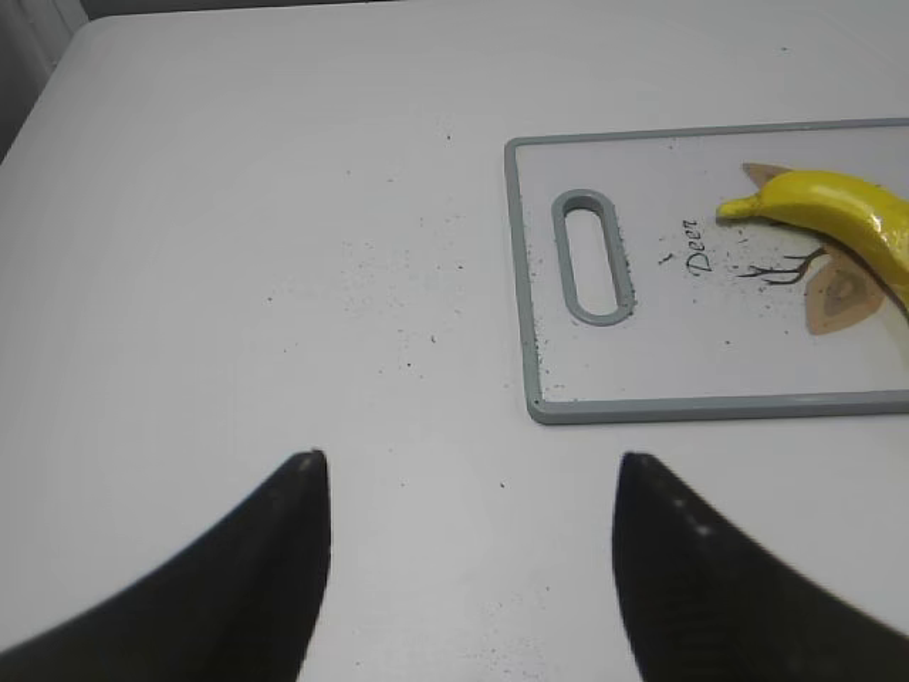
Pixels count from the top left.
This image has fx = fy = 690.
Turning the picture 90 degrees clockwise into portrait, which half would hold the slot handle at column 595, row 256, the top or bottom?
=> bottom
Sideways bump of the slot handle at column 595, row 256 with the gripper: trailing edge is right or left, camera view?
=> left
